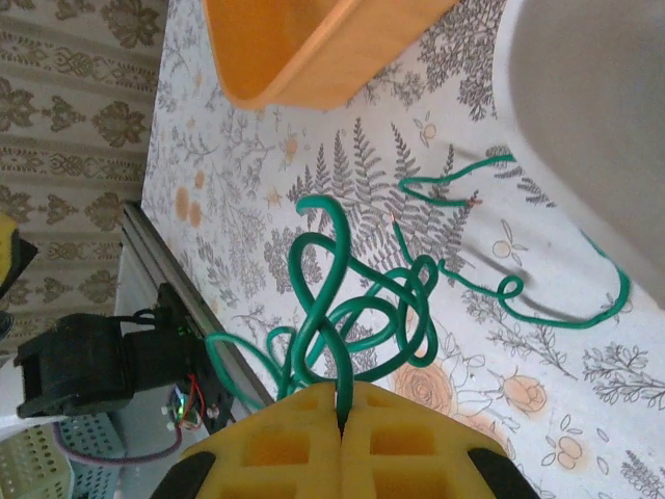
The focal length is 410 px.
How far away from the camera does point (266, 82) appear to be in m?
0.259

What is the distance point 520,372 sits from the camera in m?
0.182

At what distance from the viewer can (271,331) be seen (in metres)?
0.317

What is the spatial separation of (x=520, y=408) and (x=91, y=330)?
1.171 ft

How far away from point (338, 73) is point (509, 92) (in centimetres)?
11.9

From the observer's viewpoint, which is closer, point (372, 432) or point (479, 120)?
point (372, 432)

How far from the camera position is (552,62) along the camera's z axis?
125 mm

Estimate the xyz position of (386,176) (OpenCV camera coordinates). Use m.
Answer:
(0.030, -0.043, 0.238)

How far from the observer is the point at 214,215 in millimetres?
407

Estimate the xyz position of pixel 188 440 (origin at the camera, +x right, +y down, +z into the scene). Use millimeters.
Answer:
(-172, 224, 472)

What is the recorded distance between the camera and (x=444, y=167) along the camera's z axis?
209mm

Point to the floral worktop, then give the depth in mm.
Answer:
[261,187], 341 mm

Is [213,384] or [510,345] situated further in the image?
[213,384]

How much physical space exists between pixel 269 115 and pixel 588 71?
0.790ft

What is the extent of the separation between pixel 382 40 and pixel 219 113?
23.8 centimetres

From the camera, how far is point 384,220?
0.787ft

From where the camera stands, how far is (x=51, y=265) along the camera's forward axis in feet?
2.062

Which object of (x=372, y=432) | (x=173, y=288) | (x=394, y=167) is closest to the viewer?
(x=372, y=432)

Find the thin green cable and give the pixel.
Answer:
(353, 301)
